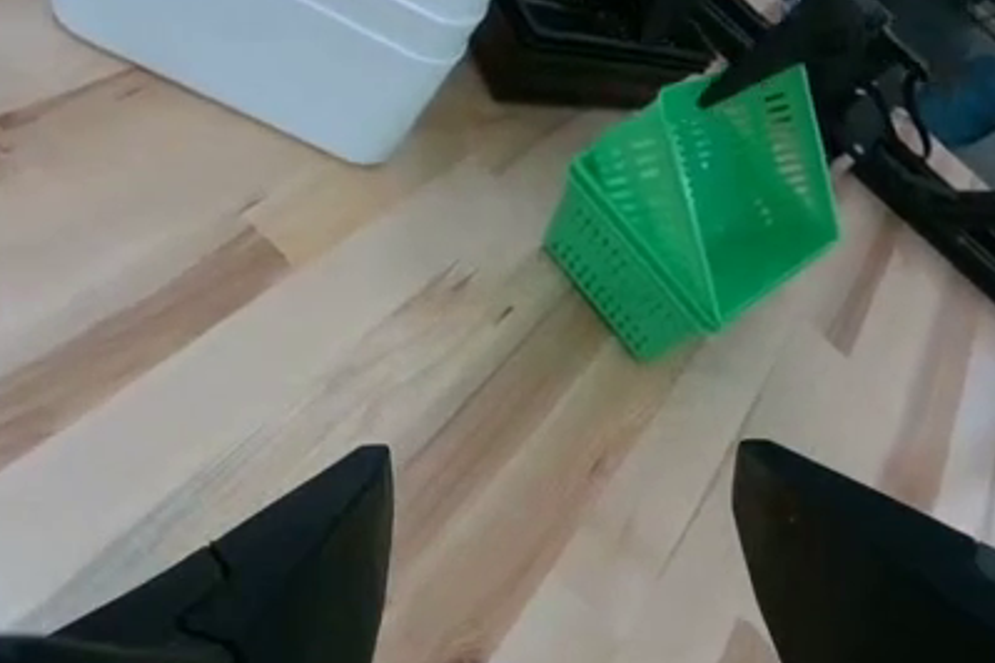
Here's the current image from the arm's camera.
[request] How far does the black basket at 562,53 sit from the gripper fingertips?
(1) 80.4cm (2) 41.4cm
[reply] (2)
